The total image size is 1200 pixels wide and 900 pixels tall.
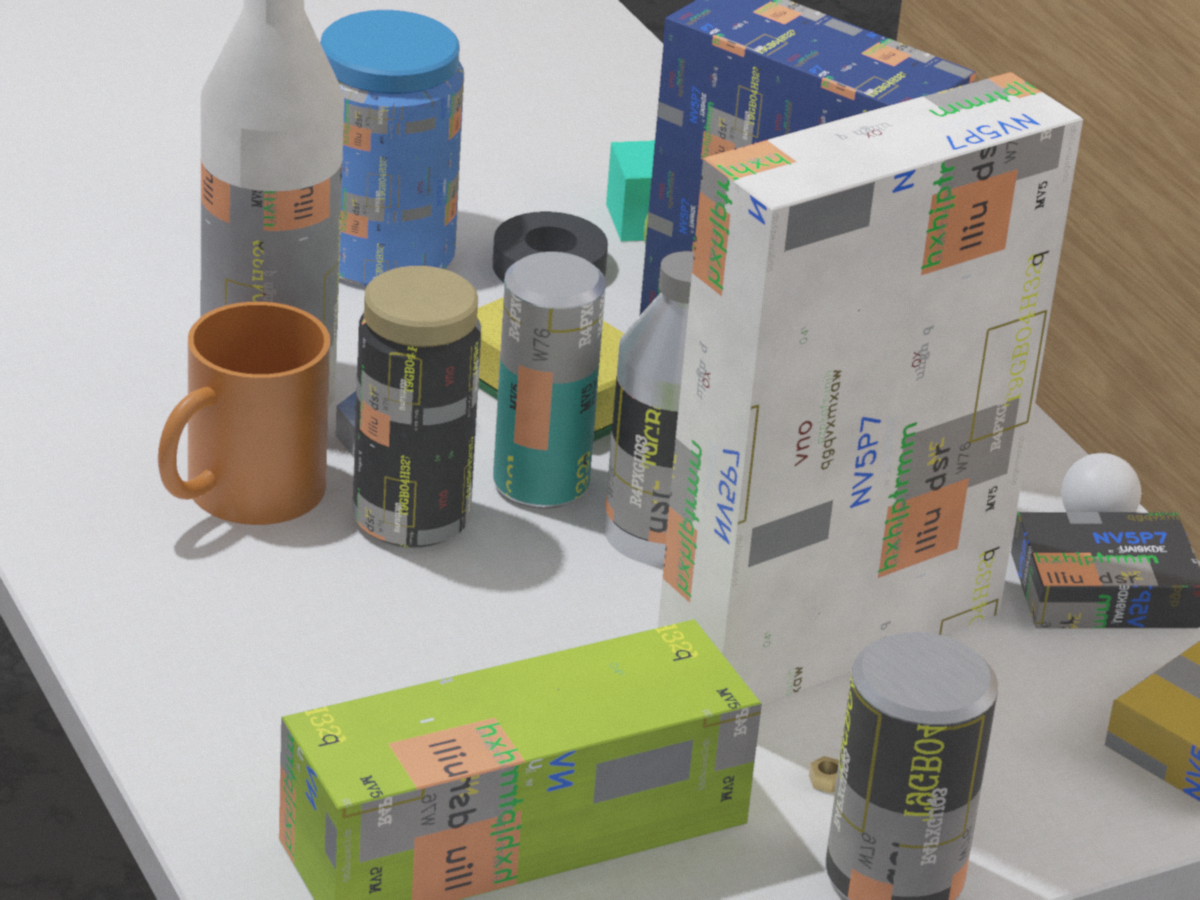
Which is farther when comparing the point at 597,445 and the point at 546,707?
the point at 597,445

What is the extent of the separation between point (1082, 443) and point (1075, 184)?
201 millimetres

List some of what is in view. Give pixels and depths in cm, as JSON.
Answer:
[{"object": "box", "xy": [1107, 570], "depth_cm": 173.1}]

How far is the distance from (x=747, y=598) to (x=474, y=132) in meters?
0.61

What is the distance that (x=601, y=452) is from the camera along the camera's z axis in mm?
1840

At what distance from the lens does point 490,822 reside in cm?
150.8

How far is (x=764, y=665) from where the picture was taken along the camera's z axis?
164.6 centimetres

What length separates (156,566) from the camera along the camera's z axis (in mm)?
1724

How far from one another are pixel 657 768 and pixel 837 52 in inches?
17.40

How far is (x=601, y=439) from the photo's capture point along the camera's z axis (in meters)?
1.85

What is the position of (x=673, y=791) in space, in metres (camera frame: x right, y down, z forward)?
(0.034, 0.159, 1.550)

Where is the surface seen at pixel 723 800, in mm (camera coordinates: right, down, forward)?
(58, 165, 1569)

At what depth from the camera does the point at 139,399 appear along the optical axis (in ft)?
6.08

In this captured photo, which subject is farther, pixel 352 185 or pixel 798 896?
pixel 352 185

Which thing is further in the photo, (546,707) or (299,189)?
(299,189)

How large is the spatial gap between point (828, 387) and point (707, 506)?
8.5 centimetres

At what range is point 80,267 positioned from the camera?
196.4 cm

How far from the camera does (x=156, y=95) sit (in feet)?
7.04
